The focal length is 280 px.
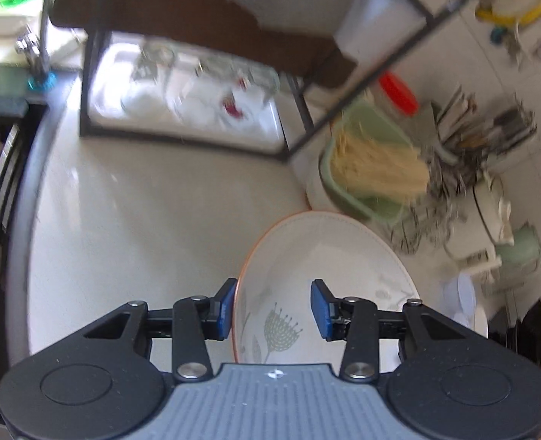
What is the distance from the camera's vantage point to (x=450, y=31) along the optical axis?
13.65 inches

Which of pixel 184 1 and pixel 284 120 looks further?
pixel 284 120

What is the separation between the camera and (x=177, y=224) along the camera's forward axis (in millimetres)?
291

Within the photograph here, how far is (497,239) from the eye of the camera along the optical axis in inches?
20.61

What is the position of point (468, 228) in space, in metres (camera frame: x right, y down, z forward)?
(0.477, 0.020, 0.566)

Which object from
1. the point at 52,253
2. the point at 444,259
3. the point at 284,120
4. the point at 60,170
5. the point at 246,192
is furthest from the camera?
the point at 444,259

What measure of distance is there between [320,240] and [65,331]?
9.15 inches

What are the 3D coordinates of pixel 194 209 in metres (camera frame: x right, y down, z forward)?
(-0.084, -0.012, 0.311)

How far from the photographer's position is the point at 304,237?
0.192 meters

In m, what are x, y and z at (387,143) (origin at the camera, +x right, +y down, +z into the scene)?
(0.160, -0.105, 0.358)

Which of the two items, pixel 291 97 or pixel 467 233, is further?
pixel 467 233

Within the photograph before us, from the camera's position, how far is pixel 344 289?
0.208m

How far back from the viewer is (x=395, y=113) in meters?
0.431

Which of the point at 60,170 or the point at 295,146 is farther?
the point at 295,146

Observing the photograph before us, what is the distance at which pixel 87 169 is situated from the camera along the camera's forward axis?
0.837 feet

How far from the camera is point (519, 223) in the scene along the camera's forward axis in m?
0.884

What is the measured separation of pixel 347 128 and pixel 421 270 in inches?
14.31

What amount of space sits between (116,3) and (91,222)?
232 mm

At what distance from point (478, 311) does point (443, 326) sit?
71.0 centimetres

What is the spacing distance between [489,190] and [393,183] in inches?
15.91

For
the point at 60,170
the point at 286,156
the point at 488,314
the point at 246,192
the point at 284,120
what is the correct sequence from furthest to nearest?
the point at 488,314, the point at 284,120, the point at 286,156, the point at 246,192, the point at 60,170

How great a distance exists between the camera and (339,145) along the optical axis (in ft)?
1.053

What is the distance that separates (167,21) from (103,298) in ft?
0.962
